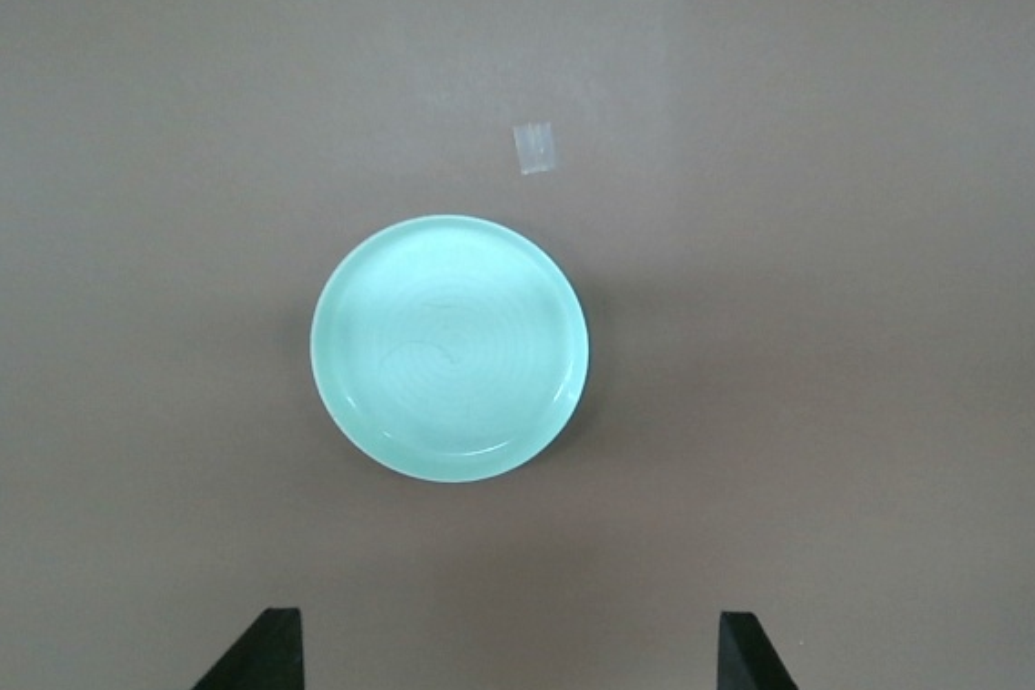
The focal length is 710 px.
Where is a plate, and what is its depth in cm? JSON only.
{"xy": [449, 335], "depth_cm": 48.9}
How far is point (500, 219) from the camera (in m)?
0.47
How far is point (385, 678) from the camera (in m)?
0.56
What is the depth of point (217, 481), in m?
0.51
